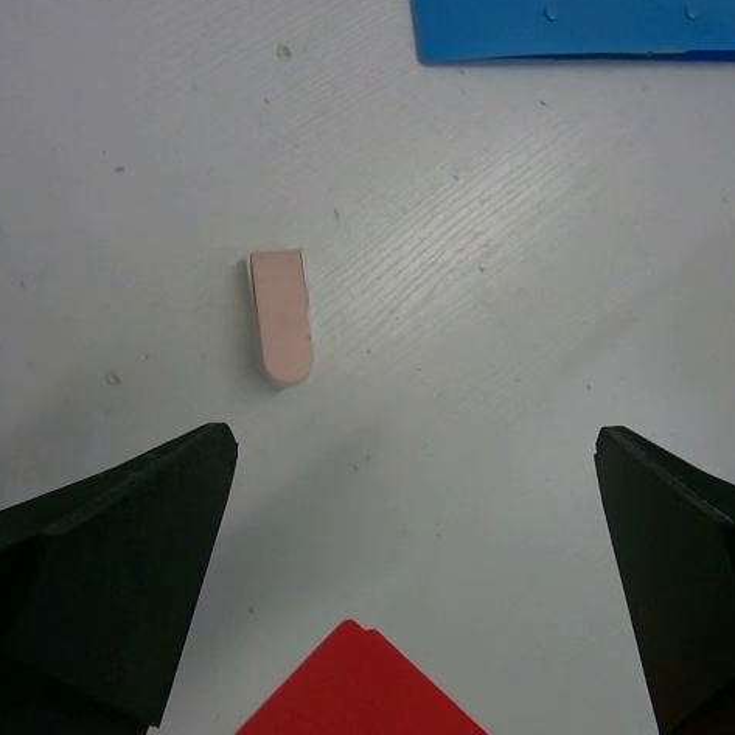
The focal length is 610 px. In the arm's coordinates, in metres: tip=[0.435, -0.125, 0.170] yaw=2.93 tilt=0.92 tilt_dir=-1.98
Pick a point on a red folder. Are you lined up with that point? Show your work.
Red folder: pixel (356, 687)
Spot straight below the gripper: (344, 404)
Gap right in the picture ≈ 0.005 m
Gap up in the picture ≈ -0.149 m
Picture right, in the arm's axes = (cos(yaw), sin(yaw)) = (cos(2.93), sin(2.93)) = (-0.978, 0.210)
Picture up, in the arm's axes = (-sin(yaw), cos(yaw)) = (-0.210, -0.978)
Move = gap right × picture right + gap up × picture up = 0.005 × (-0.978, 0.210) + (-0.149) × (-0.210, -0.978) = (0.026, 0.147) m
New position = tip + move = (0.435, -0.125) + (0.026, 0.147) = (0.461, 0.022) m
Length of the move = √(0.026² + 0.147²) = 0.149 m
Lined up (within 0.02 m)? 0.149 ≥ 0.02, so no
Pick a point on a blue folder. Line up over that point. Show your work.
Blue folder: pixel (462, 24)
Spot straight below the gripper: (344, 404)
Gap right in the picture ≈ 0.060 m
Gap up in the picture ≈ 0.200 m
Picture right, in the arm's axes = (cos(yaw), sin(yaw)) = (cos(2.93), sin(2.93)) = (-0.978, 0.210)
Picture up, in the arm's axes = (-sin(yaw), cos(yaw)) = (-0.210, -0.978)
Move = gap right × picture right + gap up × picture up = 0.060 × (-0.978, 0.210) + 0.200 × (-0.210, -0.978) = (-0.101, -0.183) m
New position = tip + move = (0.435, -0.125) + (-0.101, -0.183) = (0.334, -0.308) m
Length of the move = √((-0.101)² + (-0.183)²) = 0.209 m
Already lined up (within 0.02 m)? 0.209 ≥ 0.02, so no
